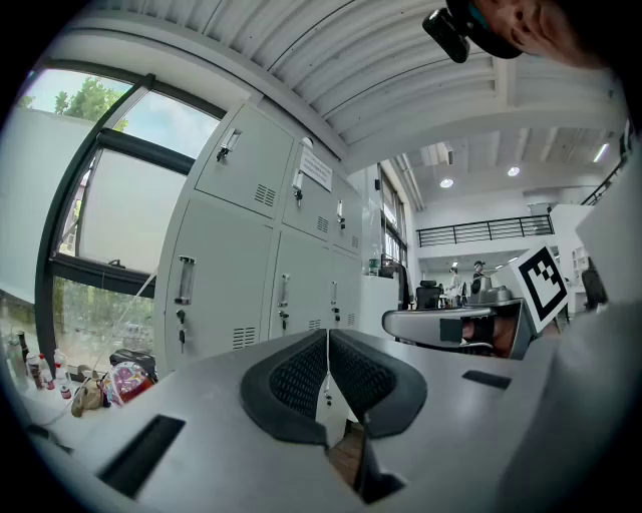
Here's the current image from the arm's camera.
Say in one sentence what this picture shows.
A wide-angle view of a bright indoor workspace, with a black gripper over a grey surface and pale metal cabinets beside a large window.

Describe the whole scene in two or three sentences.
A black two-part gripper sits in the foreground over a smooth grey surface, with pale grey metal cabinets and a large dark-framed window to the left. On the right are a cluttered desk area, a black-and-white square marker and an upper level with a dark railing. Part of a person's face is visible at the top right, under a white ribbed ceiling.

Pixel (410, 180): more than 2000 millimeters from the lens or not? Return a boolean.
true

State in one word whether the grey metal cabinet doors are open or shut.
Shut

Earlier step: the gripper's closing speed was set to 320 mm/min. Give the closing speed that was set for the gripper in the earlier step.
320 mm/min

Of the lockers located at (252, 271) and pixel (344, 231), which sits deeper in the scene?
pixel (344, 231)

